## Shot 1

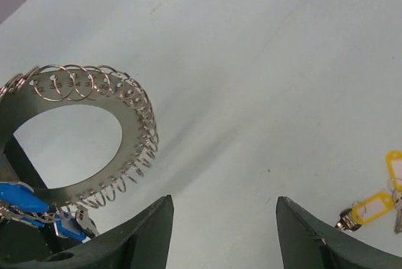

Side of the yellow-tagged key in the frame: right.
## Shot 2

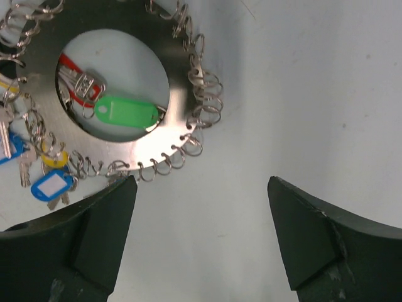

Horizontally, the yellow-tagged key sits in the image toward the left.
